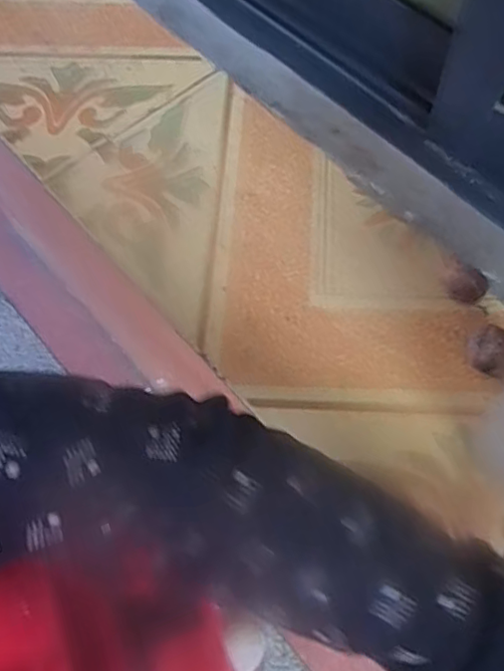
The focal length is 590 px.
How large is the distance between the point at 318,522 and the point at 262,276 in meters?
0.260

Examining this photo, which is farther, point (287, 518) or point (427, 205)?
point (427, 205)

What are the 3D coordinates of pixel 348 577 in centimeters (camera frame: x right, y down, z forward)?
(4.1, 10.0, 24.7)

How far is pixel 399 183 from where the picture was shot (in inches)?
19.83

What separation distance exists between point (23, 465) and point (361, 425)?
10.48 inches

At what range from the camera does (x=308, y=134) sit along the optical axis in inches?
21.00

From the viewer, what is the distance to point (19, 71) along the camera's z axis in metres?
0.609

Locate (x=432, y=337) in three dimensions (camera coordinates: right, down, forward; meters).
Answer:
(0.141, 0.000, 0.444)

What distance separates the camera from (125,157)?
1.782 ft

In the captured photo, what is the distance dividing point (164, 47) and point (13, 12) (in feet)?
0.604

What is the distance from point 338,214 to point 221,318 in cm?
13.7

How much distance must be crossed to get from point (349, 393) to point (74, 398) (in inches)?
9.38

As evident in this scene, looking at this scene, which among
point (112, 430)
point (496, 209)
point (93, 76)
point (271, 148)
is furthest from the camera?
point (93, 76)

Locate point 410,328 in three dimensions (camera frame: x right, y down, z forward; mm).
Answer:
(125, -8, 448)

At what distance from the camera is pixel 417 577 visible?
0.808 feet

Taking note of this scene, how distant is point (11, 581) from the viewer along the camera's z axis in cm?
24.9

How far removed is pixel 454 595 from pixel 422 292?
261mm

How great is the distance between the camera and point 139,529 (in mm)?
241

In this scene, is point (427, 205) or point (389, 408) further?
point (427, 205)

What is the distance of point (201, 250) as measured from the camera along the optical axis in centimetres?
49.0

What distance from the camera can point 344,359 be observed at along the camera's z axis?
17.40 inches

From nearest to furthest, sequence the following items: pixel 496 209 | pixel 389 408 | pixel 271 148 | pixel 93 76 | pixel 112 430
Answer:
1. pixel 112 430
2. pixel 389 408
3. pixel 496 209
4. pixel 271 148
5. pixel 93 76

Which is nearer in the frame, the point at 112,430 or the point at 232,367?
the point at 112,430
